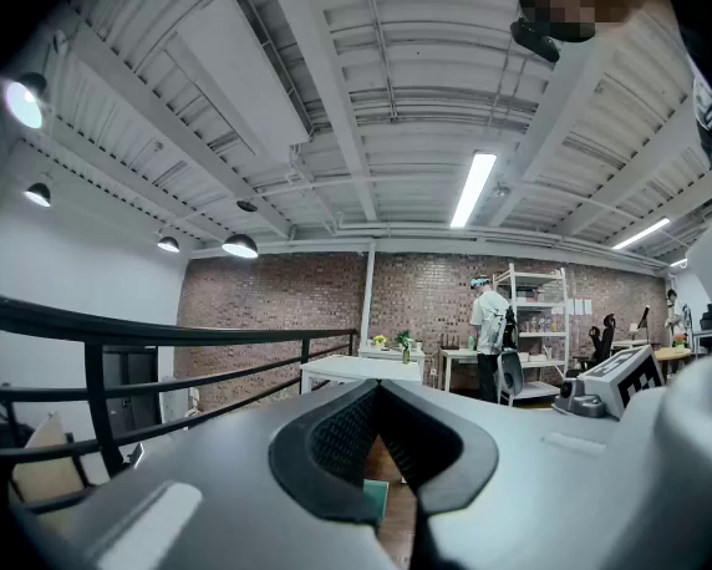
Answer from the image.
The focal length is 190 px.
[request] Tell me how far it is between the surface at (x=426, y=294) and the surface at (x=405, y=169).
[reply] roughly 1.92 metres
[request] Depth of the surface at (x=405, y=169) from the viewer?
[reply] Maybe 2.17 metres.
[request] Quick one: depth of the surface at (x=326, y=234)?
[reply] Estimated at 3.72 metres.
